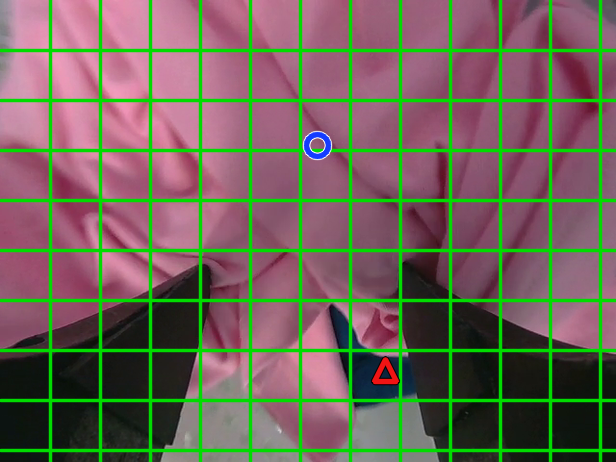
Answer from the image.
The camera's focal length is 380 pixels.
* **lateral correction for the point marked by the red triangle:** right
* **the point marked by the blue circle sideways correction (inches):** right by 0.2
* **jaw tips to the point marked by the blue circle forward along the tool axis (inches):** 0.9
